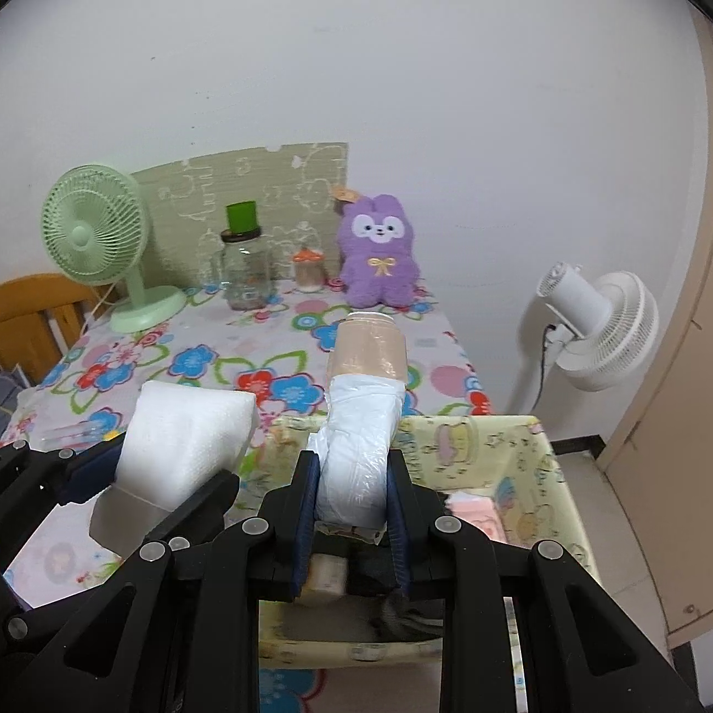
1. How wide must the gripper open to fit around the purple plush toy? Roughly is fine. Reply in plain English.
Around 119 mm across.
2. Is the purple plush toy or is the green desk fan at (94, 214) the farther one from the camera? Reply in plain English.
That would be the purple plush toy.
